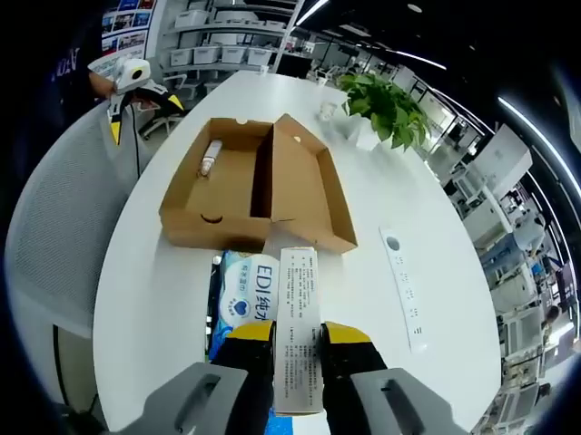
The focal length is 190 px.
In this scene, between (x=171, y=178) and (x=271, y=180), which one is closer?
(x=271, y=180)

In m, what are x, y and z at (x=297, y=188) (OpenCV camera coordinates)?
(-0.005, -0.080, 0.326)

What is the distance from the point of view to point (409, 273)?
38.4cm

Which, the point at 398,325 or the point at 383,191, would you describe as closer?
the point at 398,325

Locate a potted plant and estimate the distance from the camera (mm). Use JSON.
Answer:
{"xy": [386, 104], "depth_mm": 468}

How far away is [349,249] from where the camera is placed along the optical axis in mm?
321

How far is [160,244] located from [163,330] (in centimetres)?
14.0

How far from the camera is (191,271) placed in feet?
0.833

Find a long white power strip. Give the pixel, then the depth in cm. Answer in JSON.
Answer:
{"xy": [404, 285], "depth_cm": 36.0}

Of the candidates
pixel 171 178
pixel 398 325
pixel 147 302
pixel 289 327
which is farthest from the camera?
pixel 171 178

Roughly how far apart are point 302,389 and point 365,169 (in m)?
0.610

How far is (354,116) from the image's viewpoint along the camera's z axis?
23.50 inches

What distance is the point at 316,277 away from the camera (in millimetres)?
130

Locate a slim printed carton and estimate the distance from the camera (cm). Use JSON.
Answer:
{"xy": [298, 308], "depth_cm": 11.4}

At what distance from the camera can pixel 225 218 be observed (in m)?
0.222

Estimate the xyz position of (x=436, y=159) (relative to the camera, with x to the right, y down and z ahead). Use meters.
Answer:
(3.404, -1.856, 3.645)

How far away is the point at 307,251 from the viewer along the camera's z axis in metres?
0.144

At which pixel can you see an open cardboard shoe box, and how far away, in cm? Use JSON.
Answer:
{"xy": [195, 227], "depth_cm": 22.7}

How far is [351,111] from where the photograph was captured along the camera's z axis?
0.483 meters

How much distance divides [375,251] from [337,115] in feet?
2.572

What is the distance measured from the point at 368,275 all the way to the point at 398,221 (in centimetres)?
21.7

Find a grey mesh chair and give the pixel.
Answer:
(54,236)
